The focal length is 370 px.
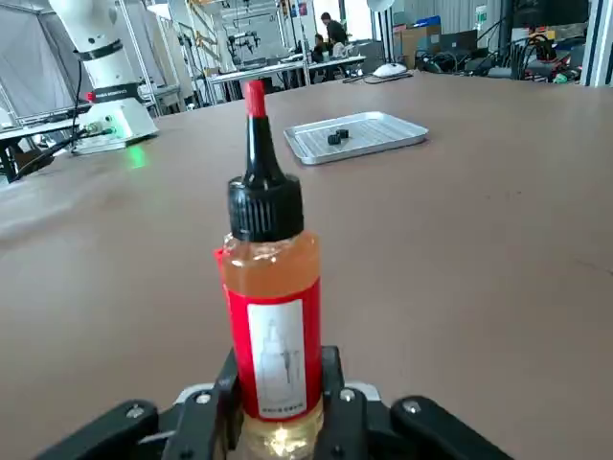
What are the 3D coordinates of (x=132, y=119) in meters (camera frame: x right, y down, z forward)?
(-0.476, -0.306, 1.003)

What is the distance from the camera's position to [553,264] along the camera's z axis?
0.236m

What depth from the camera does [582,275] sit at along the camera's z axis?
223mm

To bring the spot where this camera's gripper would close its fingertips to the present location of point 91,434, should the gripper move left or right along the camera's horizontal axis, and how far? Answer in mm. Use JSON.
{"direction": "left", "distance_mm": 47}

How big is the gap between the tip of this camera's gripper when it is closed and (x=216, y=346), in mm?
83

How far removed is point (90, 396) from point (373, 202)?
281 mm

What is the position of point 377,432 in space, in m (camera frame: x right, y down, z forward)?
(0.018, 0.053, 0.097)

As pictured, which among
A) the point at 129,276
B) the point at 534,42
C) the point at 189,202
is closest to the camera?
the point at 129,276

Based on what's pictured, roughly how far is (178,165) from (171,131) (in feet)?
1.604

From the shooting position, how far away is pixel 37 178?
809 millimetres

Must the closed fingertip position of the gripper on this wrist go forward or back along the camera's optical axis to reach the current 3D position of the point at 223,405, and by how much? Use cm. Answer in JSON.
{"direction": "back", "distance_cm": 4.3}

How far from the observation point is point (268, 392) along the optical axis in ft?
0.392

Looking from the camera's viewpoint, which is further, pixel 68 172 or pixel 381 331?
pixel 68 172

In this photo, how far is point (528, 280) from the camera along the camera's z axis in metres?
0.227

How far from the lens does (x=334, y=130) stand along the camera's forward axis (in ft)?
2.311

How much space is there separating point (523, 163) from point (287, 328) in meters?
0.391

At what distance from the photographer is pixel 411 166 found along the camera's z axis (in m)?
0.456

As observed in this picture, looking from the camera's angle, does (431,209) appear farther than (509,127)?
No

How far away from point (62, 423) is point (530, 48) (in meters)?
1.177

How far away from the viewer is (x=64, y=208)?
553 millimetres

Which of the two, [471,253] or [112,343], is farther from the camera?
[471,253]

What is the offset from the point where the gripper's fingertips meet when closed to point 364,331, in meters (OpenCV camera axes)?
(0.041, 0.003, 0.058)

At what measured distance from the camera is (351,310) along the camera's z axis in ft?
0.761

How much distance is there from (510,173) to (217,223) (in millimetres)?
311

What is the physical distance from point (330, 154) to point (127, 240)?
28.1 cm

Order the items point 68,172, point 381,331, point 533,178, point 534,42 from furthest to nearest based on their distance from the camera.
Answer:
point 534,42 > point 68,172 > point 533,178 > point 381,331

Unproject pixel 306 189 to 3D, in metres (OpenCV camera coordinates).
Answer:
(-0.001, -0.051, 0.445)
